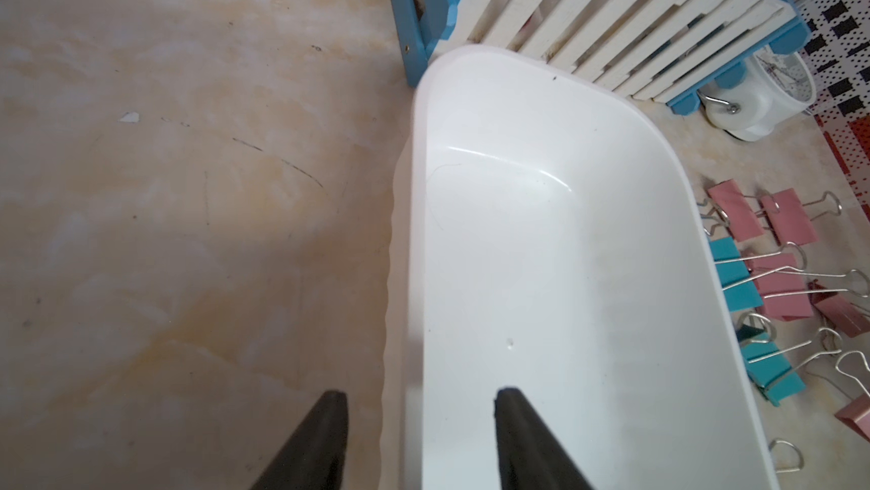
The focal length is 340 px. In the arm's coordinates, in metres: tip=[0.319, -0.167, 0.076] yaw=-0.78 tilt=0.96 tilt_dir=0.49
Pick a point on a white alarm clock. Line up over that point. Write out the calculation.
White alarm clock: at (775, 92)
Going straight down, the gripper lands at: (415, 409)
Error right in the image ≈ 0.374 m
Error up in the image ≈ 0.243 m
Image right, in the arm's axes = (cos(yaw), sin(yaw)) = (cos(-0.78), sin(-0.78)) = (0.711, -0.703)
Image up, in the arm's axes = (-sin(yaw), cos(yaw)) = (0.703, 0.711)
Move = error right × image right + error up × image up = 0.374 × (0.711, -0.703) + 0.243 × (0.703, 0.711) = (0.437, -0.090) m
Goal = tip + move = (0.319, -0.167) + (0.437, -0.090) = (0.756, -0.257) m
Length of the move = √(0.437² + (-0.090)²) = 0.446 m
Lined up before moving (within 0.02 m)? 0.446 ≥ 0.02, so no
